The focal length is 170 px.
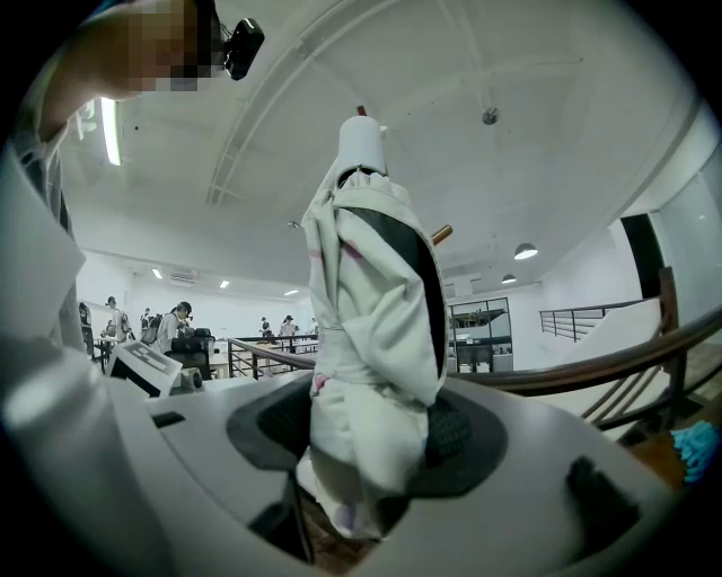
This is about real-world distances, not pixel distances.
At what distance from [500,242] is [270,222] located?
6.583 m

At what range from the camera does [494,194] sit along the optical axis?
2.838 m

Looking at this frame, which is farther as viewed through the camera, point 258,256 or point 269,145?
point 258,256

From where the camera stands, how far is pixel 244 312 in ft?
20.675

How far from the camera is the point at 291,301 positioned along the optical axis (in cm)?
576.2

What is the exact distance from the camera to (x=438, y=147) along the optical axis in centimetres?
207.8

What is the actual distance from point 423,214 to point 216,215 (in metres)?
4.574

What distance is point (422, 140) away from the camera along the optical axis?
1.989 meters

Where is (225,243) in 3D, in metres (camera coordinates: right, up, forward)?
(-2.811, 0.896, 2.888)

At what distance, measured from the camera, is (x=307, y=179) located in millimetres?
2678

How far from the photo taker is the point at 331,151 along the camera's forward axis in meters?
2.170

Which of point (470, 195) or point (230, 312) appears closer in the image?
point (470, 195)

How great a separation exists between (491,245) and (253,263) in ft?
22.335

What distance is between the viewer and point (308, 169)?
246.7cm

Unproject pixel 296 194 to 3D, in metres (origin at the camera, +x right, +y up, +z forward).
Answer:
(-1.293, 1.834, 2.979)

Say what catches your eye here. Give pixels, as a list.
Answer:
- umbrella (372, 294)
- rack peg (442, 236)

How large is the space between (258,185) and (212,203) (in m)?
1.130

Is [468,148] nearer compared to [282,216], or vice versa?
[468,148]
